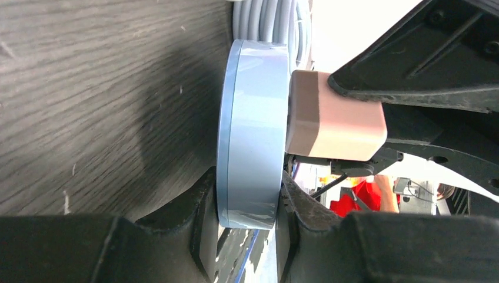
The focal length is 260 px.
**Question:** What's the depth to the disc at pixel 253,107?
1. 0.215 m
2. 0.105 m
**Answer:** 2. 0.105 m

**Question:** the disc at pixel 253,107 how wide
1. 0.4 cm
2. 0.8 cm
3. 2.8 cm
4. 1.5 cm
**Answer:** 3. 2.8 cm

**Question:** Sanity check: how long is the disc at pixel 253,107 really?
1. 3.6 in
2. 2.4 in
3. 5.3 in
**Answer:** 1. 3.6 in

